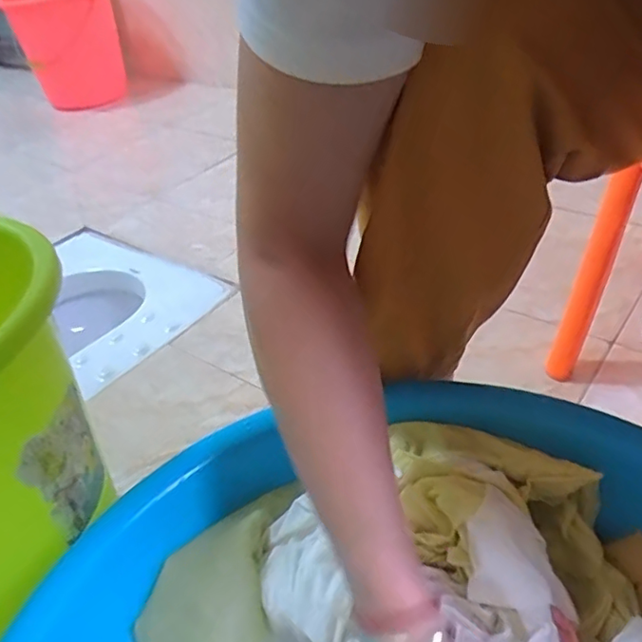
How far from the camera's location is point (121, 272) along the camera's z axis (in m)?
1.01

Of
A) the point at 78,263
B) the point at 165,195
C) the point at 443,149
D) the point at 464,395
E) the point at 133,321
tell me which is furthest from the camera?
the point at 165,195

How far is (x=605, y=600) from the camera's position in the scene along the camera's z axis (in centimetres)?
38.2

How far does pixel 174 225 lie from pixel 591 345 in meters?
0.82

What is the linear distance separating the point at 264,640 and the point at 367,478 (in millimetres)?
163

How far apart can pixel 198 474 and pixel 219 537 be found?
0.156ft

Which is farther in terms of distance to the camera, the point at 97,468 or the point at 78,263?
the point at 78,263

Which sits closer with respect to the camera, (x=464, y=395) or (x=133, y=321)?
(x=464, y=395)

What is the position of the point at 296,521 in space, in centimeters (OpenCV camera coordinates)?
(-1.8, 14.4, 41.1)

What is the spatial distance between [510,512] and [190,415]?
0.43 m

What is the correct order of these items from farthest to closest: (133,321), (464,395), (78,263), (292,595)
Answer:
1. (78,263)
2. (133,321)
3. (464,395)
4. (292,595)

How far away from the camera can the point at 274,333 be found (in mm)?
324

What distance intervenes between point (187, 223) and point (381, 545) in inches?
39.37

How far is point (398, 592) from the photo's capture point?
28.8 cm

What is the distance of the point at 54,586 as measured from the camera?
34.6cm

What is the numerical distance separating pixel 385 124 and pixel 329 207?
5.2 cm

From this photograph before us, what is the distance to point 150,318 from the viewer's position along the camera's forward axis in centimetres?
86.9

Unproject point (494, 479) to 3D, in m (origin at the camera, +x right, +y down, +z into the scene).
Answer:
(0.119, 0.109, 0.396)

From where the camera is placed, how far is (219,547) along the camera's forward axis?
0.41 metres

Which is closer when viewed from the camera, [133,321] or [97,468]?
[97,468]

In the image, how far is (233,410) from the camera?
0.70 meters

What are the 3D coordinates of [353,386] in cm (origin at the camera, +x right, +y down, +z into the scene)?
(1.8, 3.6, 32.0)

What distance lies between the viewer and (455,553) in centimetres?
35.7
